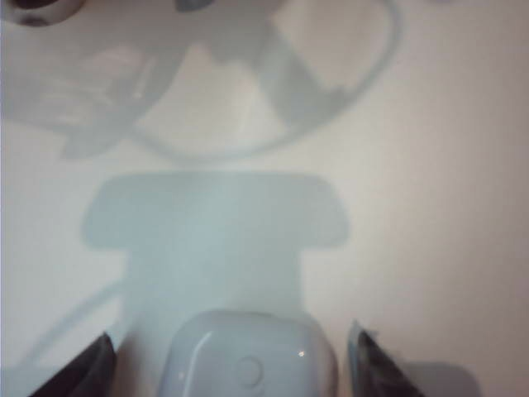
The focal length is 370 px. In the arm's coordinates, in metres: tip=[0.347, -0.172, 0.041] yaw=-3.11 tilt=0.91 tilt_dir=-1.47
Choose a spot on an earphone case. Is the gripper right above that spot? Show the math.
Earphone case: pixel (252, 357)
Going straight down, the gripper lands at: (234, 349)
Gap right in the picture ≈ 0.005 m
Gap up in the picture ≈ -0.001 m
Picture right, in the arm's axes = (cos(yaw), sin(yaw)) = (cos(-3.11), sin(-3.11)) = (-1.000, -0.032)
Picture up, in the arm's axes = (-sin(yaw), cos(yaw)) = (0.032, -1.000)
Move = gap right × picture right + gap up × picture up = 0.005 × (-1.000, -0.032) + (-0.001) × (0.032, -1.000) = (-0.005, 0.001) m
Target = tip + move = (0.347, -0.172) + (-0.005, 0.001) = (0.342, -0.171) m
Distance to move = √((-0.005)² + 0.001²) = 0.005 m
Lined up (within 0.02 m)? 0.005 < 0.02, so yes
